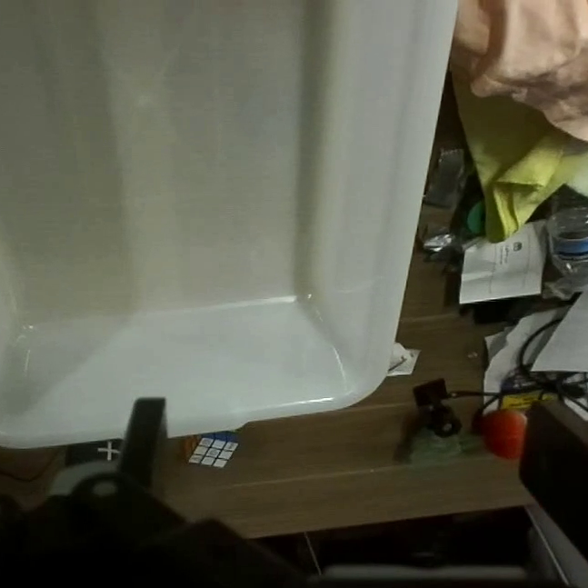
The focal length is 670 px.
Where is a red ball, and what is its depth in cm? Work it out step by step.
Location: (506, 434)
Opposite edges: (497, 456), (503, 409)
Size in pixels = √((503 - 497)² + (456 - 409)²) = 47 px
Physical size ≈ 7.7 cm
Distance from the camera = focal length × physical size / size in pixels = 670 × 7.7 / 47 = 109.8 cm
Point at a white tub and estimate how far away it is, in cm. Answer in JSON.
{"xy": [183, 373], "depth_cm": 46.1}
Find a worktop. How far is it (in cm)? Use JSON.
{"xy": [328, 491], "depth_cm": 117.2}
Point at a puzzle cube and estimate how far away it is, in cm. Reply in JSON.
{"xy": [213, 449], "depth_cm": 95.6}
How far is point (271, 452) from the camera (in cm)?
107.7
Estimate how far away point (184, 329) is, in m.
0.487
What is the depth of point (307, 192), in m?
0.445
